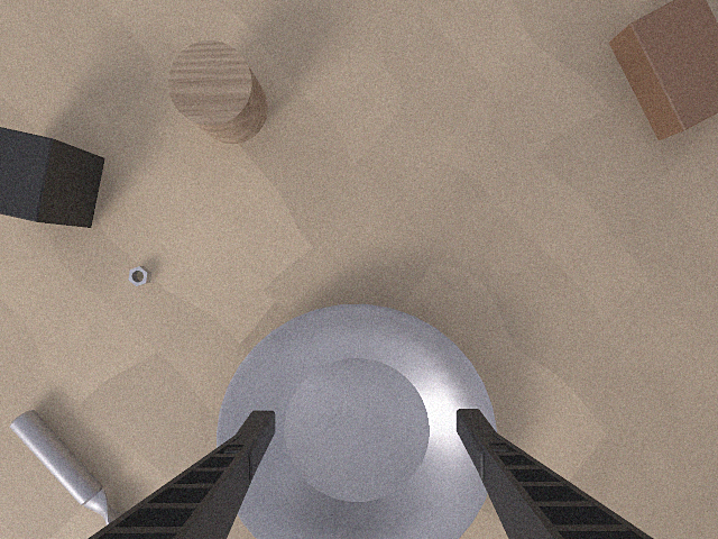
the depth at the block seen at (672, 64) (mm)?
203 millimetres
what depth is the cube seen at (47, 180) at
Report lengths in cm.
19.1 centimetres
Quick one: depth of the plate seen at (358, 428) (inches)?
8.9 inches
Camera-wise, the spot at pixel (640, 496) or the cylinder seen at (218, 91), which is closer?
the cylinder seen at (218, 91)
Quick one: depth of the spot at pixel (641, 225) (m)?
0.225 metres
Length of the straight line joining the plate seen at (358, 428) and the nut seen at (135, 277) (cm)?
14.7 centimetres
